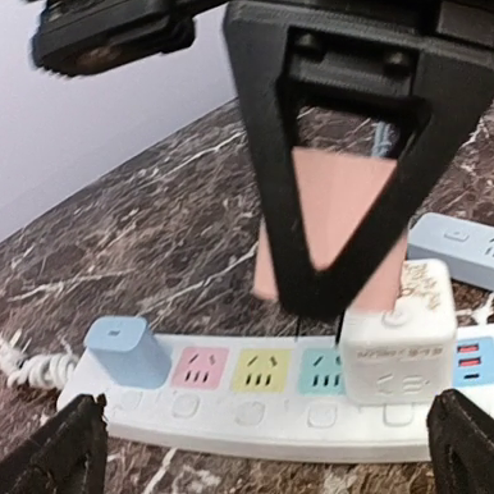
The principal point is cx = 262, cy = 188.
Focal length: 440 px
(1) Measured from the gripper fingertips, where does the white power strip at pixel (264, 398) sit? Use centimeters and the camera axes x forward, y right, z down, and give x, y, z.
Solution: 14.4, -0.2, 6.8
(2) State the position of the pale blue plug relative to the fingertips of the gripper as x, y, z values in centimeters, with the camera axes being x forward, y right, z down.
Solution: 15.0, -8.5, 4.0
